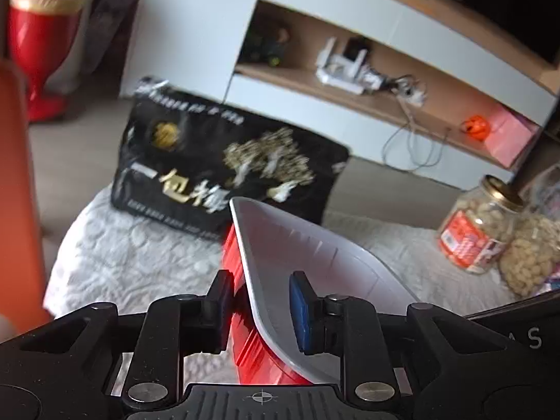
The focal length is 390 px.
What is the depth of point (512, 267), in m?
0.566
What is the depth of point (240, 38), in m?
1.484
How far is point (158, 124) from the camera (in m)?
0.391
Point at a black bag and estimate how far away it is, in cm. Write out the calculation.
Location: (192, 153)
Endpoints: (122, 138), (324, 208)
Span in the image = √((324 − 122)² + (208 − 138)²) = 214 px
Real span ≈ 23.7 cm
Depth = focal length × real span ÷ span in the image = 390 × 23.7 ÷ 214 = 43.2 cm
